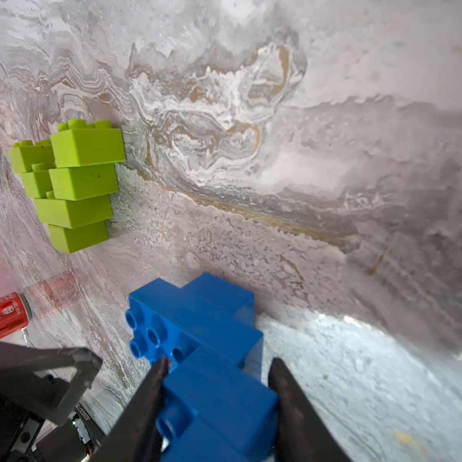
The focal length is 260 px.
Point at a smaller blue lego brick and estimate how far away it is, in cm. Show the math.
Position in the image: (211, 393)
Edges: (164, 394), (276, 412)
Size in pixels = sqrt((276 - 164)^2 + (412 - 394)^2) = 113 px
Physical size: about 3.3 cm
Depth = focal length * physical size / size in pixels = 260 * 3.3 / 113 = 7.6 cm
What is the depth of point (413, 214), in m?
0.082
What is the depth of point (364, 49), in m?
0.079
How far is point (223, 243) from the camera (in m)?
0.137
